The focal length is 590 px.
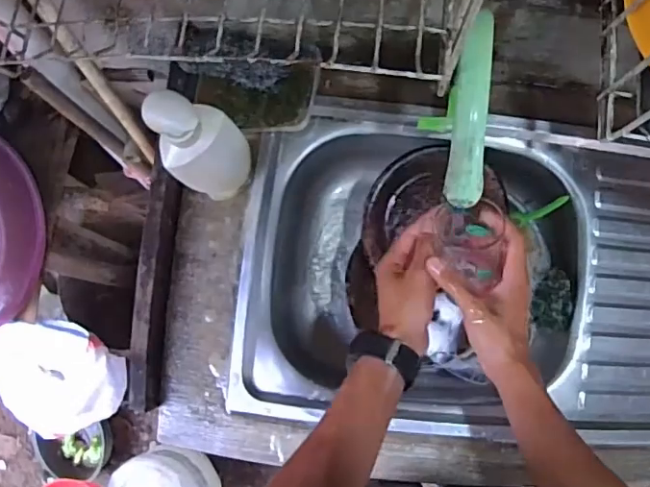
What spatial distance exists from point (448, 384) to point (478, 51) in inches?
18.53

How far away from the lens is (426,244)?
56.4 centimetres

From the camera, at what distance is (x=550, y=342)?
704mm

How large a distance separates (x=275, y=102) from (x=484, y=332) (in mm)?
392

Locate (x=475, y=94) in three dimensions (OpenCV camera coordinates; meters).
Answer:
(0.105, -0.106, 0.402)

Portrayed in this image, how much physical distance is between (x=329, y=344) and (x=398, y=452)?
0.613 feet

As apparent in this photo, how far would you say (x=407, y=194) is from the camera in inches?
27.15

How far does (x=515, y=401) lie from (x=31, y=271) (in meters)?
0.878

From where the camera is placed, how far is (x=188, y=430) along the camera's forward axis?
71.7 cm

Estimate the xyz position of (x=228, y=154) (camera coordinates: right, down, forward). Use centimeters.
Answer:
(-10.6, -9.4, 63.1)

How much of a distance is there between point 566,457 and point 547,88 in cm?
48.7

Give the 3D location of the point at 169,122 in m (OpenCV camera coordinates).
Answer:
(-0.141, -0.105, 0.509)

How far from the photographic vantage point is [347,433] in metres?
0.457

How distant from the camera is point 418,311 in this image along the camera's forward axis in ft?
1.706

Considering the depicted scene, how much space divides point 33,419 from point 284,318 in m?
0.835

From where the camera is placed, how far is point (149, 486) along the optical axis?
124.5cm

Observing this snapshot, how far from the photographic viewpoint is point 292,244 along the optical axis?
78.7 cm

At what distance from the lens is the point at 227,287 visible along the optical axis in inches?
28.80
